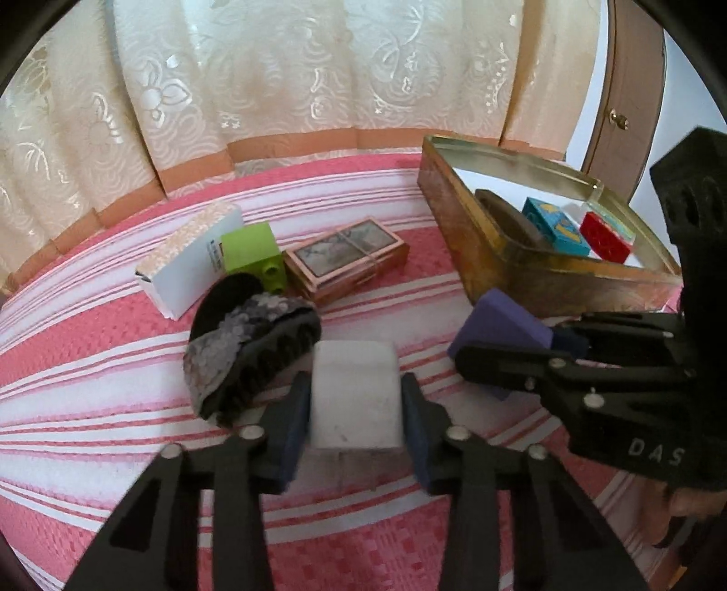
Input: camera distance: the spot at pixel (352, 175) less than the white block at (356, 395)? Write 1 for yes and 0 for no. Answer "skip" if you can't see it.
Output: 0
